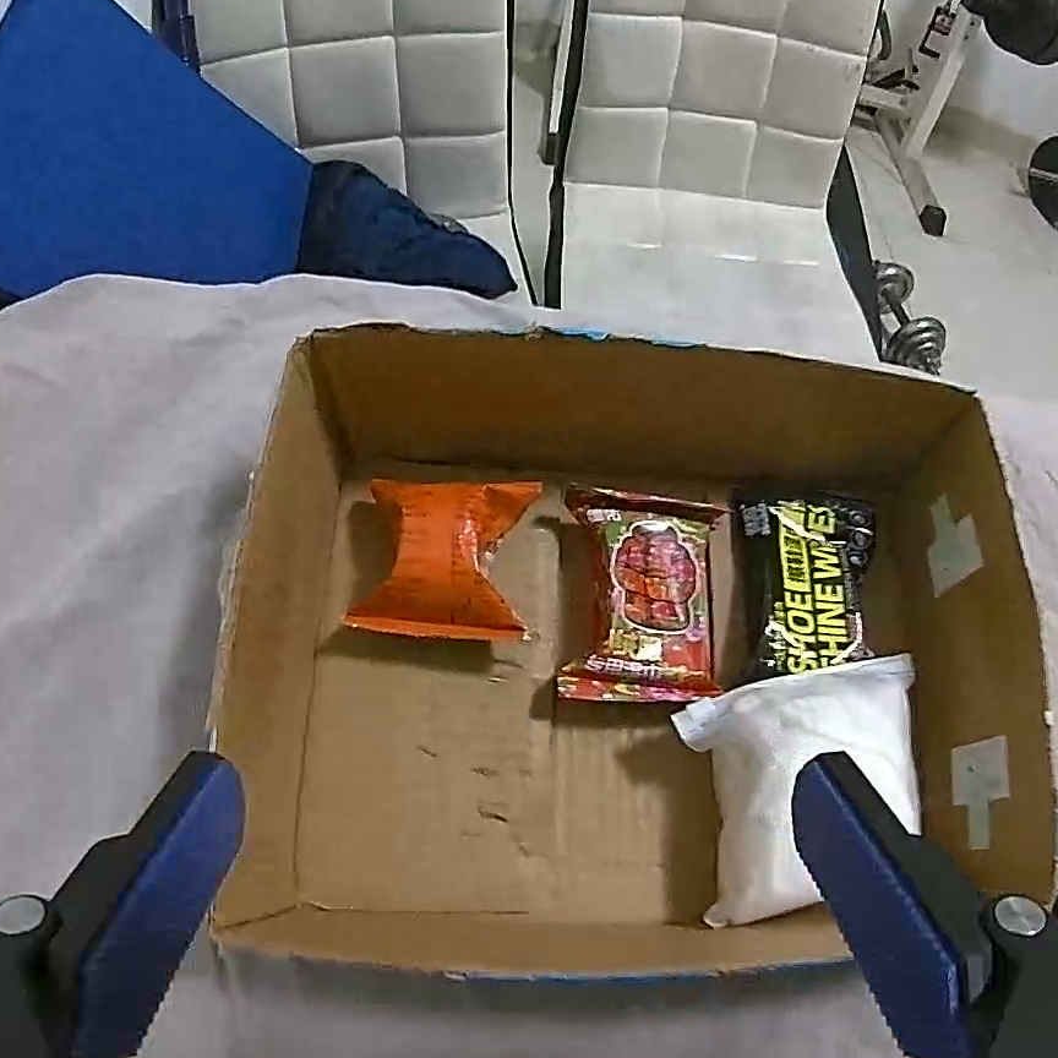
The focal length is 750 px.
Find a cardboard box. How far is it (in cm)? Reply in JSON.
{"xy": [431, 813], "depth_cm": 32.4}
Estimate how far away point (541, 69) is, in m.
1.783
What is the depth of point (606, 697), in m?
0.329
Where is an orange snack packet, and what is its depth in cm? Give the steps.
Location: (437, 592)
Opposite edges: (433, 637), (450, 482)
Size in the image = √((450 − 433)² + (637 − 482)²) = 156 px
Actual size ≈ 7.1 cm
Depth = focal length × actual size ÷ size in the image = 750 × 7.1 ÷ 156 = 34.1 cm
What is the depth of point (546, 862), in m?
0.318
